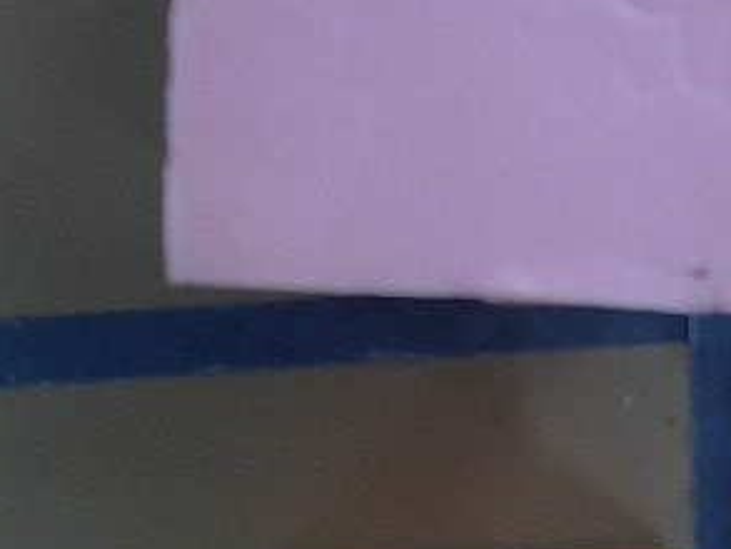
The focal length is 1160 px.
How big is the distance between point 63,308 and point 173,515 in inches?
1.29

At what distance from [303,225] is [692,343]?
8.3 cm

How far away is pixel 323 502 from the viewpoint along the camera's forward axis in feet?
0.542

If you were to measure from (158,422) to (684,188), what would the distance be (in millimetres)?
89

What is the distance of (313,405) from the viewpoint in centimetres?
16.2

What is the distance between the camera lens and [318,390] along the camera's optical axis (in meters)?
0.162

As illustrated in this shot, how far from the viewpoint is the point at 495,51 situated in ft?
0.316

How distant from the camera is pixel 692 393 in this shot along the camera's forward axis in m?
0.164

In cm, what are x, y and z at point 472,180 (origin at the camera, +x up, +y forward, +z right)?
(0.8, 9.8, 0.9)

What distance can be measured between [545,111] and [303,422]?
0.255 ft

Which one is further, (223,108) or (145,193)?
(145,193)

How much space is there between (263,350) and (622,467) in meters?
0.054

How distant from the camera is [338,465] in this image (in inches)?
6.46

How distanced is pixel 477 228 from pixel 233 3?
0.028m

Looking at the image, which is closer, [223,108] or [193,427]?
[223,108]

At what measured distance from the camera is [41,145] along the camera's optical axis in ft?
0.508

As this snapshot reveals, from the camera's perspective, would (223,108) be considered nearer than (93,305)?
Yes

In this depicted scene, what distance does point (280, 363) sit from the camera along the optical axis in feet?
0.529

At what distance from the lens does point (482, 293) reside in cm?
10.0

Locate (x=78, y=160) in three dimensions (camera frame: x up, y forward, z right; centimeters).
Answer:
(1.5, 15.5, -3.8)

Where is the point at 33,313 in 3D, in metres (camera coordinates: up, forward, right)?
(-0.005, 0.159, -0.045)
